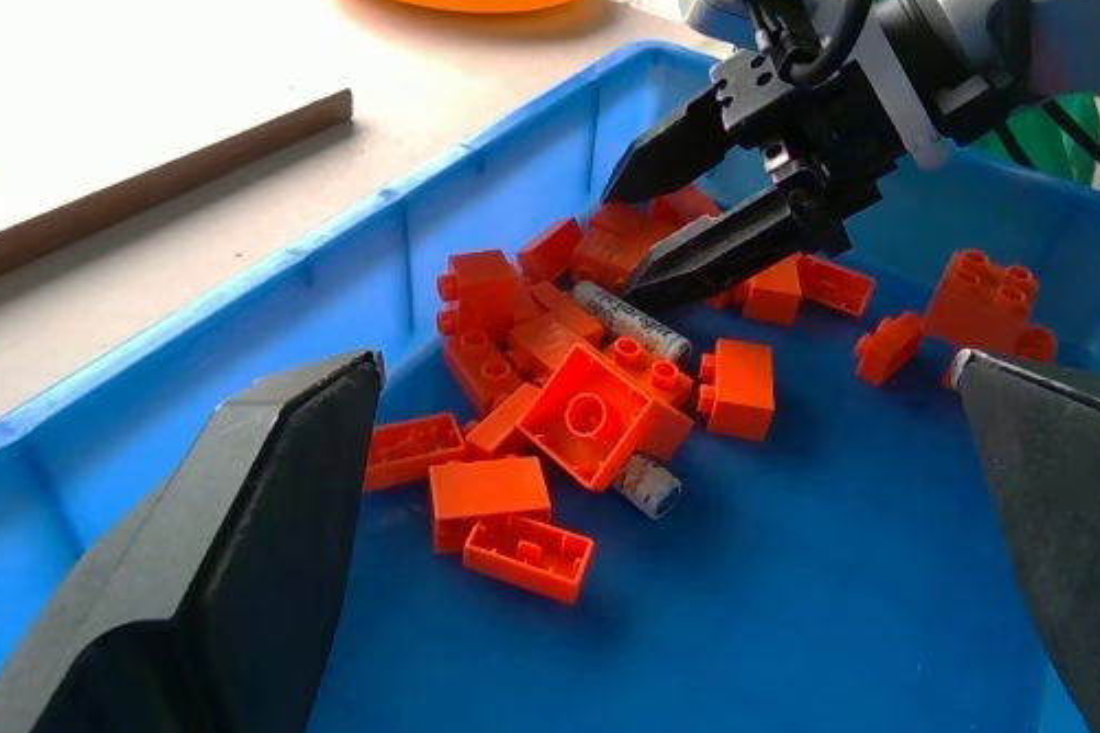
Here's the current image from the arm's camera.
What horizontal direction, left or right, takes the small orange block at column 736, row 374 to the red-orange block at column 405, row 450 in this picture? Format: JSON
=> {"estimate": "left"}
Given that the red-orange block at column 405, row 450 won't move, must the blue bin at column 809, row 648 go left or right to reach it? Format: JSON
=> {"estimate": "left"}
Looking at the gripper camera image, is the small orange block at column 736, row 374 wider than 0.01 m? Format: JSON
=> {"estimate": true}
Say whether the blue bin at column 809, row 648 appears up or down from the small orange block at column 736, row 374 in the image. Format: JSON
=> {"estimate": "down"}
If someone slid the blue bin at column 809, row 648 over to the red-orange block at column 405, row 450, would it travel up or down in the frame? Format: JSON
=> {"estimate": "up"}
